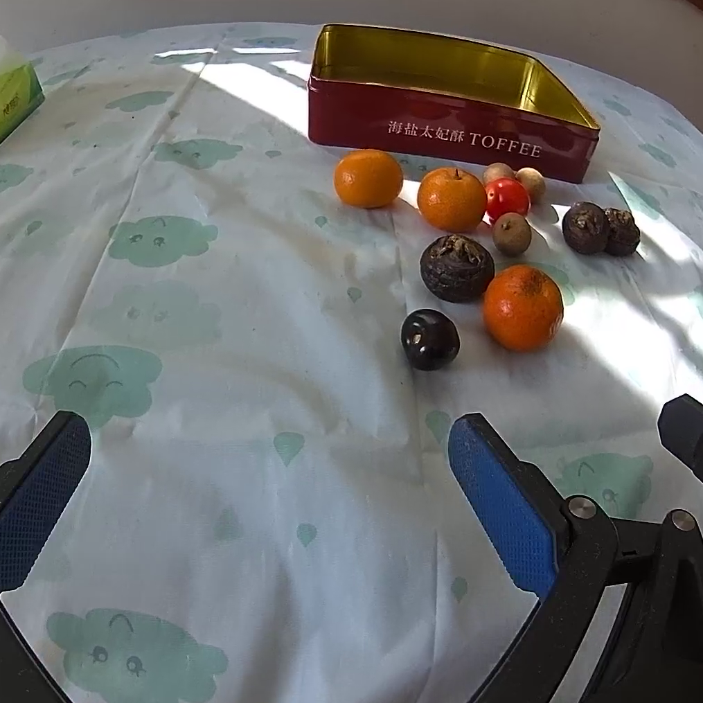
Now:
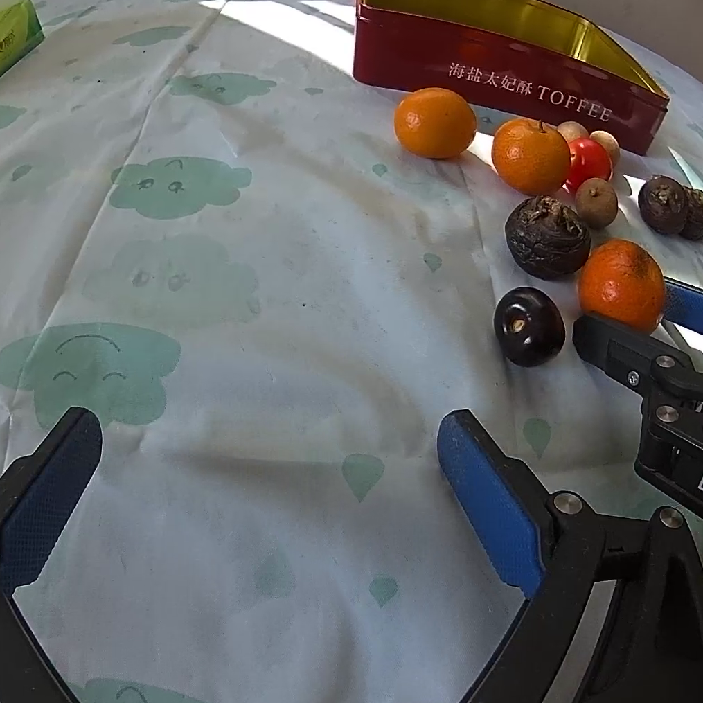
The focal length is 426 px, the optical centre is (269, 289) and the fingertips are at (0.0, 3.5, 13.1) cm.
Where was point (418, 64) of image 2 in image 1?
[362, 123]
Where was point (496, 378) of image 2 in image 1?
[402, 380]
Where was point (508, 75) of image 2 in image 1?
[441, 126]
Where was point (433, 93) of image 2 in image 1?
[364, 154]
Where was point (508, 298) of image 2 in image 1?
[410, 318]
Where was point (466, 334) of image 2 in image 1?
[378, 348]
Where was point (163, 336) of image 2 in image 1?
[150, 354]
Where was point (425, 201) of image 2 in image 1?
[356, 246]
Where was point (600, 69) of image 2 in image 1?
[531, 112]
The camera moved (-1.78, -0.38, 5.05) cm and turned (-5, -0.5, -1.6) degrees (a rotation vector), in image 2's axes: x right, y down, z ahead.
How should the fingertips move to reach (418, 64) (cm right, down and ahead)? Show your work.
Same point in image 1: (362, 123)
Lens distortion: too large to triangulate
Depth by eye: about 22.0 cm
Right of the camera: about 9.0 cm
Down from the camera: about -13.6 cm
Offset = (right, down, depth) - fingertips = (9.0, -13.6, 22.0) - (0.0, 3.5, 13.1) = (9.0, -17.1, 8.9) cm
Between the fingers? no
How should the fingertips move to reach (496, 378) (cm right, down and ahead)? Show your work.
Same point in image 1: (402, 380)
Lens distortion: too large to triangulate
Depth by eye: about 12.6 cm
Right of the camera: about 7.6 cm
Down from the camera: about 3.0 cm
Offset = (right, down, depth) - fingertips = (7.6, 3.0, 12.6) - (0.0, 3.5, 13.1) = (7.6, -0.5, -0.5) cm
Between the fingers? no
